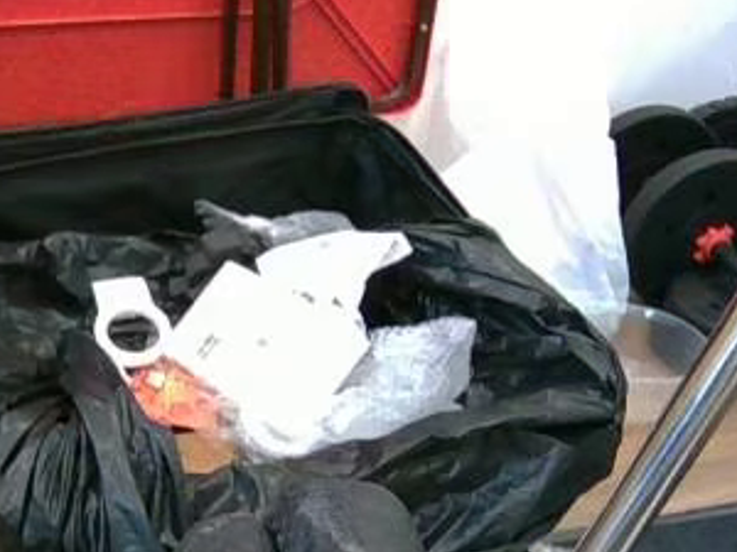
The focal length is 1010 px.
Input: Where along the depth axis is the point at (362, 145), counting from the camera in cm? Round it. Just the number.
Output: 99
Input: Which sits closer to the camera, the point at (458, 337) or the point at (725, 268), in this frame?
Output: point at (458, 337)
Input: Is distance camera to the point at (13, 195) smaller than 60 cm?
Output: no
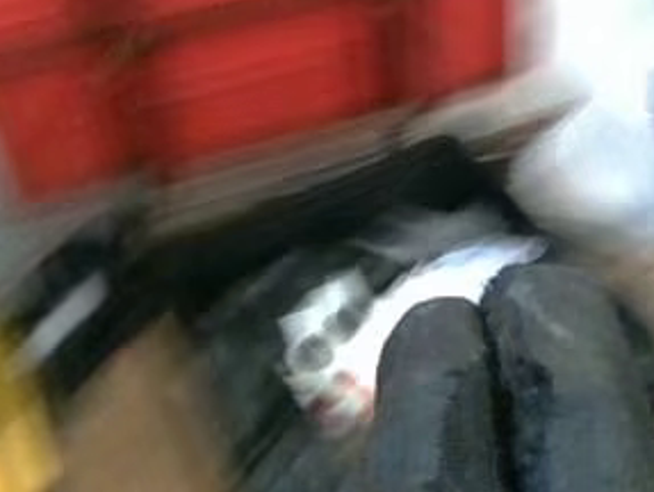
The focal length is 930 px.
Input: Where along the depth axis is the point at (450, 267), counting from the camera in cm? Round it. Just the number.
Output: 115
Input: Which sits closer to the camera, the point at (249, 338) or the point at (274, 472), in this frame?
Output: point at (274, 472)
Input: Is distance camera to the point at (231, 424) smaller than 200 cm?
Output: yes
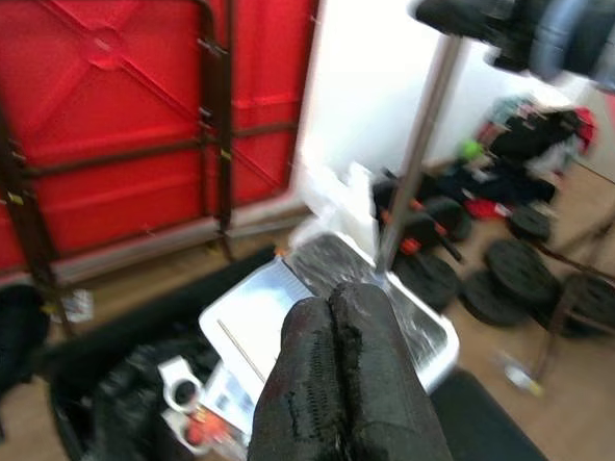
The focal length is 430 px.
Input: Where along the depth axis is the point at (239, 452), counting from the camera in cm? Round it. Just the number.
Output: 72
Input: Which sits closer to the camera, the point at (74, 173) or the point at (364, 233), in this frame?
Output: point at (74, 173)
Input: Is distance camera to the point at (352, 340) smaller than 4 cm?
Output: no
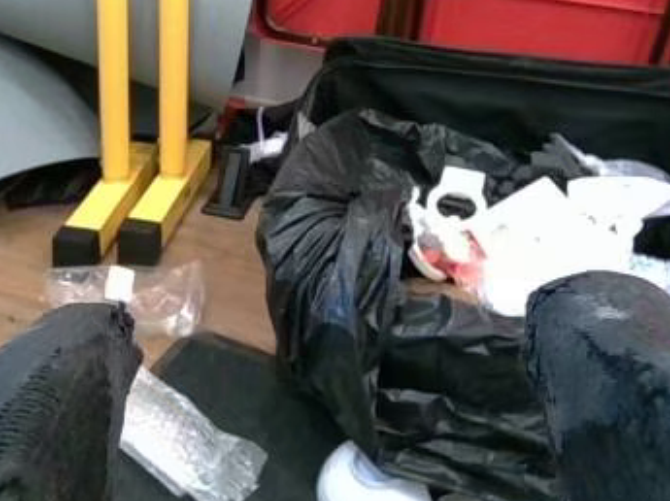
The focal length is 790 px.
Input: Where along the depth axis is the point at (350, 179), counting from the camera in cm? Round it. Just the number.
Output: 84
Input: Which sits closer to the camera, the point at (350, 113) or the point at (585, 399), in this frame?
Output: point at (585, 399)
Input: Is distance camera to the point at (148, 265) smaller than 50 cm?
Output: no
